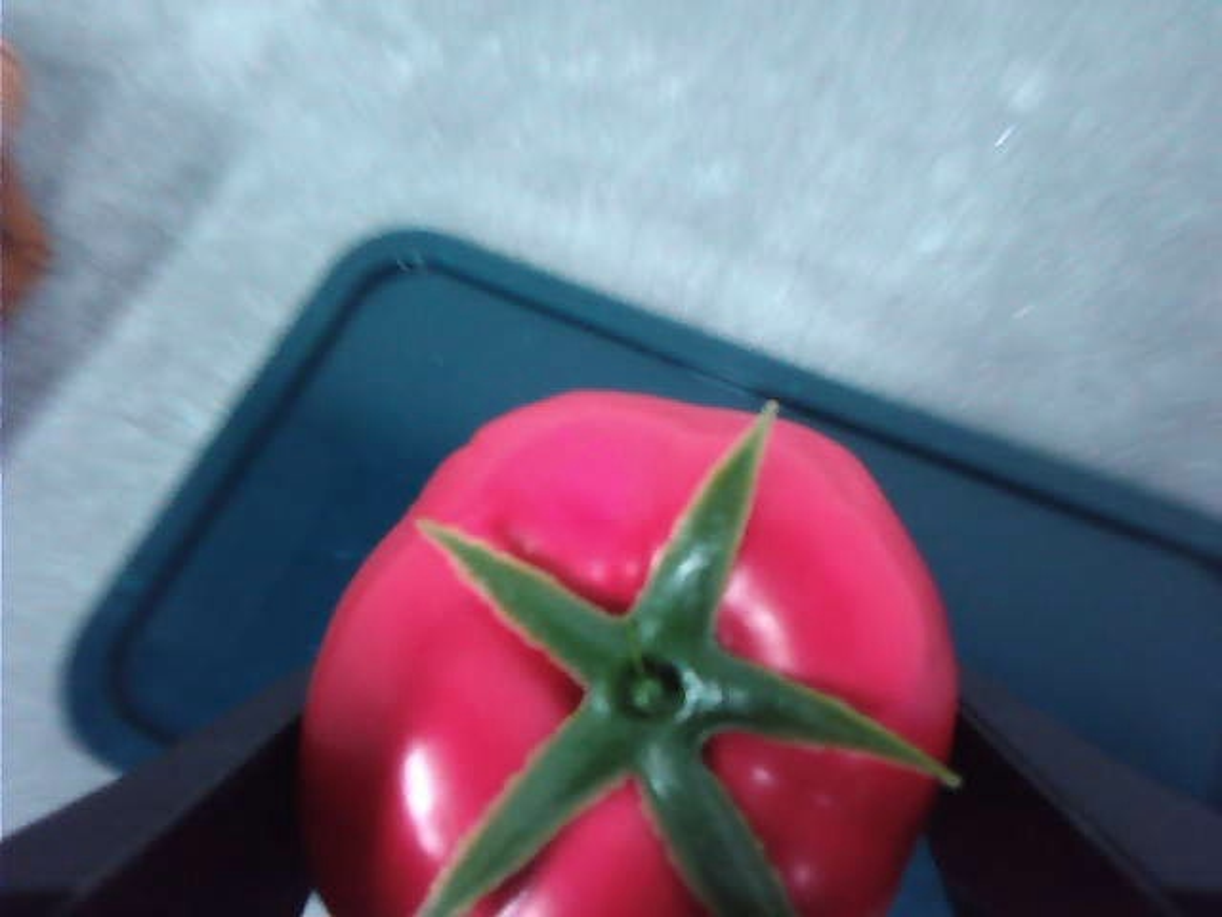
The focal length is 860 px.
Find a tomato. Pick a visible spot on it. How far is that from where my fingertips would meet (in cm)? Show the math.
Where the fingertips would meet: at (633, 662), depth ≈ 12.3 cm
Tomato: at (531, 744), depth ≈ 8.4 cm
Ahead = object depth - fingertip depth = 8.4 - 12.3 = -3.9 cm
Right of the fingertips ≈ -1.0 cm
Down from the fingertips ≈ -0.2 cm
Distance = sqrt(ahead^2 + right^2 + down^2) = sqrt((-3.9)^2 + (-1.0)^2 + (-0.2)^2) = 4.0 cm
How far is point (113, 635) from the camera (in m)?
0.215
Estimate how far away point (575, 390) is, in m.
0.232
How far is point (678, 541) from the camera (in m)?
0.090
